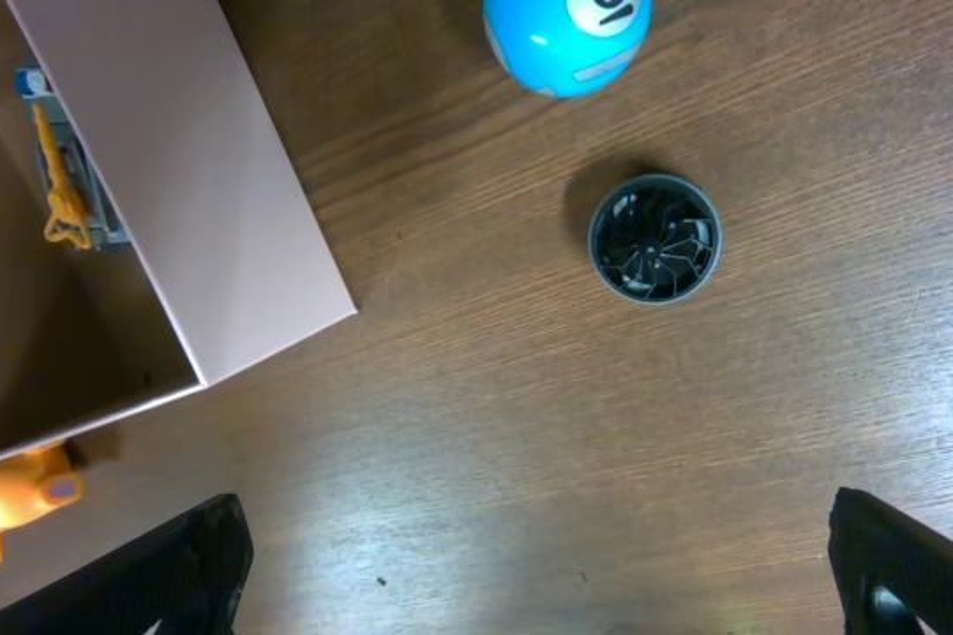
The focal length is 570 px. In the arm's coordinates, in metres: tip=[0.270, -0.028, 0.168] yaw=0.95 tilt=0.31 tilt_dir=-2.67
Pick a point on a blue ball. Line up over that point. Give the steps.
Blue ball: at (567, 43)
Spot straight below the gripper: (630, 294)
Error right in the picture ~ -0.023 m
Error up in the picture ~ 0.094 m
Picture right, in the arm's axes = (cos(yaw), sin(yaw)) = (cos(0.95), sin(0.95)) = (0.582, 0.813)
Picture up, in the arm's axes = (-sin(yaw), cos(yaw)) = (-0.813, 0.582)
Move = error right * picture right + error up * picture up = -0.023 * (0.582, 0.813) + 0.094 * (-0.813, 0.582) = (-0.090, 0.036) m
Target = tip + move = (0.270, -0.028) + (-0.090, 0.036) = (0.180, 0.008) m
Length of the move = sqrt((-0.090)**2 + 0.036**2) = 0.097 m
Already lined up (within 0.02 m)? 0.097 >= 0.02, so no
